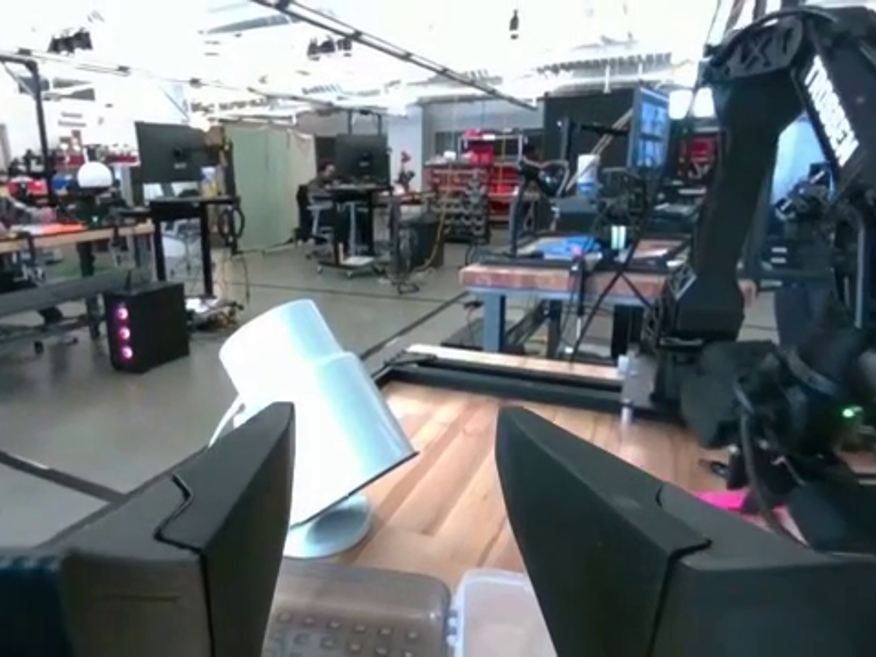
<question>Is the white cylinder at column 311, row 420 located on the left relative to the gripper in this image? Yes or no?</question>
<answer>Yes</answer>
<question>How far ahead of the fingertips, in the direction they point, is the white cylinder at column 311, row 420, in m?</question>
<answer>0.286</answer>
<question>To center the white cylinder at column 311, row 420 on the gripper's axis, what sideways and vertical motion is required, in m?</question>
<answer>left: 0.041 / down: 0.151</answer>
